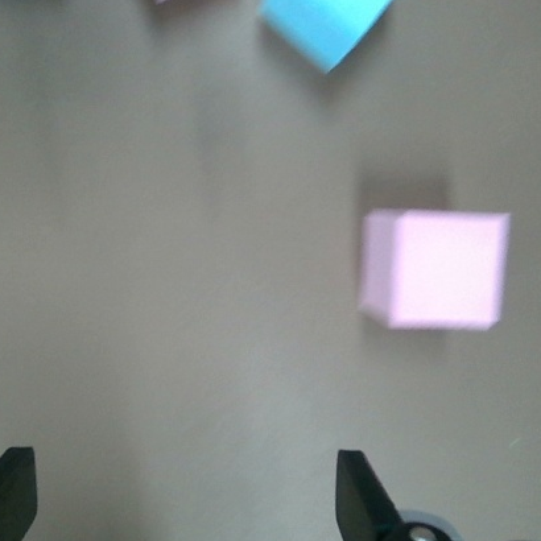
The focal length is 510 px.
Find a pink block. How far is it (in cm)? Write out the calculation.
Pixel: (432, 265)
Opposite edges: (361, 267), (503, 272)
Span in the image = sqrt((503 - 361)^2 + (272 - 267)^2) = 142 px
Real span: about 8.4 cm
Depth = focal length * real span / span in the image = 510 * 8.4 / 142 = 30.2 cm
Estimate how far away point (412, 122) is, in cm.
33.4
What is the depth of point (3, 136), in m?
0.329
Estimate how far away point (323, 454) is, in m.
0.364
